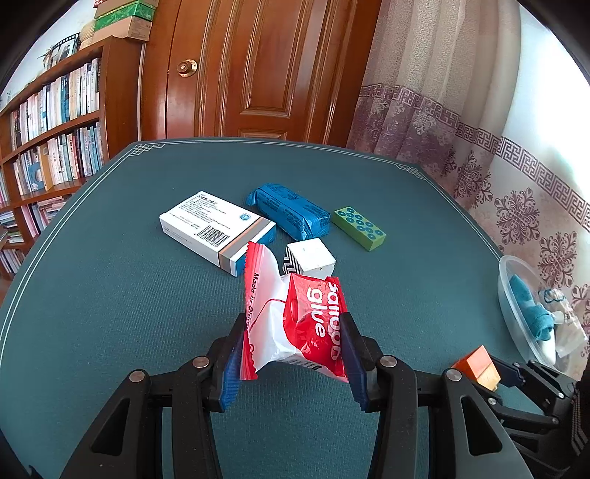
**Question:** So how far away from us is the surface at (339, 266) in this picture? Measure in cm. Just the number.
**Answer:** 21.5

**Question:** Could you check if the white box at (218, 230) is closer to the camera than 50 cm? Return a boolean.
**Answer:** true

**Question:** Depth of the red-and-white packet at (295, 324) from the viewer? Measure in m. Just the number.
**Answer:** 0.099

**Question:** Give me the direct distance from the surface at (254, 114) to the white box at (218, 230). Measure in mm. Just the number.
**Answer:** 733

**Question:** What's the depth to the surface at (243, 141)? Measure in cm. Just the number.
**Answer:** 43.3

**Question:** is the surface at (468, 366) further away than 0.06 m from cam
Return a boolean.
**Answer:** true

